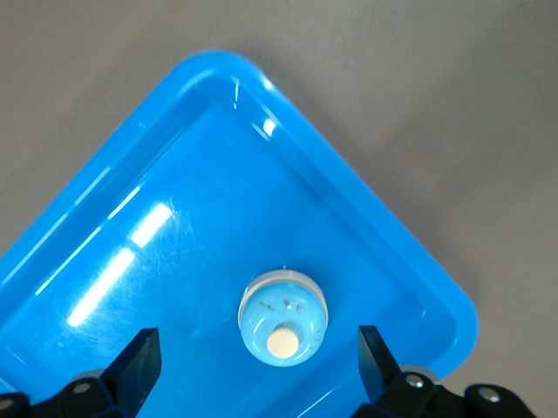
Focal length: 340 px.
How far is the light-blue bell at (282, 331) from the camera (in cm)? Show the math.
True span ≈ 6.5 cm
Endpoints: (282, 269), (282, 367)
Apparent span = 367 - 269 = 98 px
Distance = focal length · true span / apparent span = 340 · 6.5 / 98 = 22.6 cm
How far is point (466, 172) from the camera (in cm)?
23.4
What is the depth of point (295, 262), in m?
0.246
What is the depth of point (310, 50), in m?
0.220
